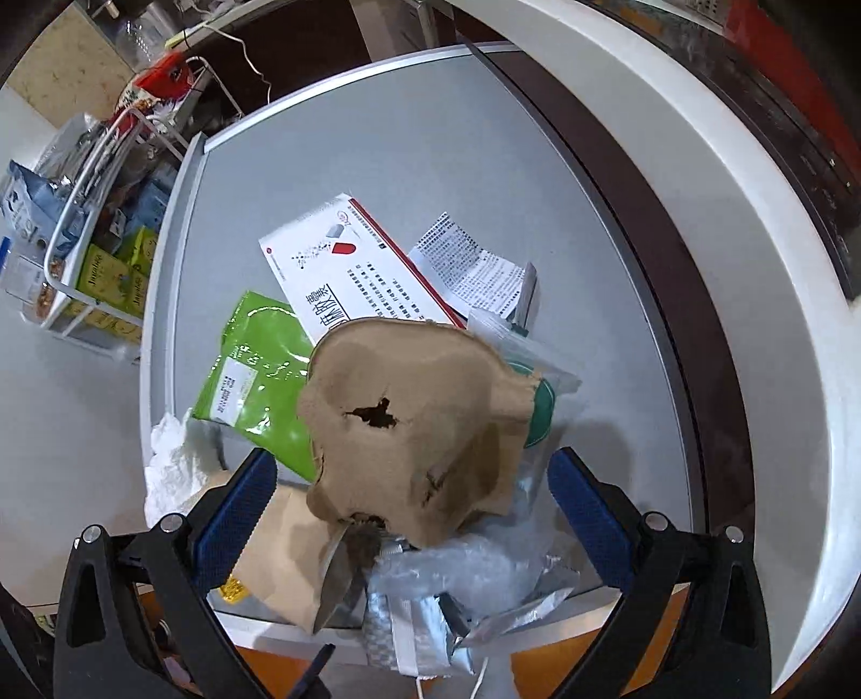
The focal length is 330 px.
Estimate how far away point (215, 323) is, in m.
0.219
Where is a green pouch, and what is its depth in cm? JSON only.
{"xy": [253, 377], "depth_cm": 17.2}
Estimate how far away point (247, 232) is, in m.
0.234
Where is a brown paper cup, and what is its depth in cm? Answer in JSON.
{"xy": [286, 560], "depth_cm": 13.0}
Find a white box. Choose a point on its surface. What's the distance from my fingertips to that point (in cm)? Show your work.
Where the fingertips would meet: pixel (417, 454), depth ≈ 12.9 cm
White box: pixel (345, 280), depth ≈ 18.1 cm
Ahead = object depth - fingertip depth = 18.1 - 12.9 = 5.2 cm
Right of the fingertips ≈ -4.0 cm
Down from the fingertips ≈ -8.3 cm
Distance = sqrt(ahead^2 + right^2 + down^2) = sqrt(5.2^2 + (-4.0)^2 + (-8.3)^2) = 10.6 cm
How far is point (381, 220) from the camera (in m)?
0.208
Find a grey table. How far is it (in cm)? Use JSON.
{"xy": [409, 162], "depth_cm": 21.8}
